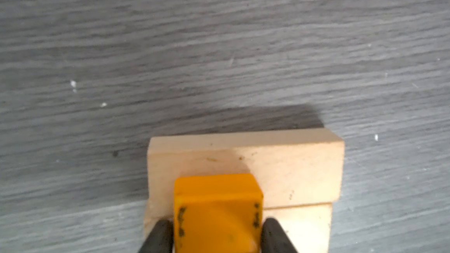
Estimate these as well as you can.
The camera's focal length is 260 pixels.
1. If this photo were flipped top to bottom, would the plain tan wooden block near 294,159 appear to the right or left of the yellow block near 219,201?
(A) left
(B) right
(B)
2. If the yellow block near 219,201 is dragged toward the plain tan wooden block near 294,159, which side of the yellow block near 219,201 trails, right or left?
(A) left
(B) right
(A)
